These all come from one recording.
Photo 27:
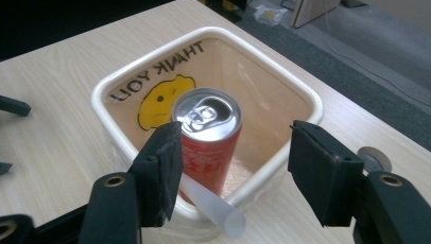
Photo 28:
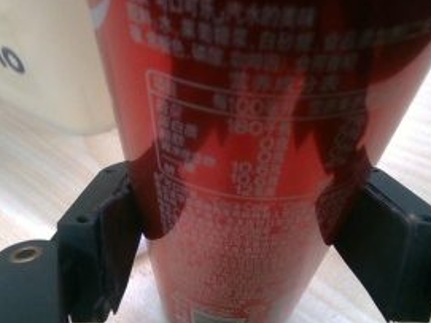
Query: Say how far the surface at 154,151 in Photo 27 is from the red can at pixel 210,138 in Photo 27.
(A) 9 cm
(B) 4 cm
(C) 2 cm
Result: A
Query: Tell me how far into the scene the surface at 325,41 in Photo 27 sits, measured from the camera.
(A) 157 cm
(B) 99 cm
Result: A
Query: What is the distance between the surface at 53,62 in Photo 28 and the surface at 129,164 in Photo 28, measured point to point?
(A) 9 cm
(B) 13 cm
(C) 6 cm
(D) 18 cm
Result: B
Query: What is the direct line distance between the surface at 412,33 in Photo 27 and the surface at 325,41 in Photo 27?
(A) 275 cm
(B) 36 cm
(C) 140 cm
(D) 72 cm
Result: D
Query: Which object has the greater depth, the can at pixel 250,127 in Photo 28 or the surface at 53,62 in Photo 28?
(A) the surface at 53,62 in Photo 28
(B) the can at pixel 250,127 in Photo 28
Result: A
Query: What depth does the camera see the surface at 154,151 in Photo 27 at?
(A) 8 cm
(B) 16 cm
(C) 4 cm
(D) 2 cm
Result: A
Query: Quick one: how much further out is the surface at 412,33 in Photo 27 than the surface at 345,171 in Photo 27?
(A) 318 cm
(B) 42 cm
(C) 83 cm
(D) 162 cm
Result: D
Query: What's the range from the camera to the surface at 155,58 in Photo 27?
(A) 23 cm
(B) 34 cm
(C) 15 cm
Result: A
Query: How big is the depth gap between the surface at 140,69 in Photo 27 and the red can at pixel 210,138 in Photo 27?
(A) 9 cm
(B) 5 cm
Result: B
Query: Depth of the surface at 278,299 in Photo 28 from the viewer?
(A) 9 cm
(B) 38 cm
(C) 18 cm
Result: A
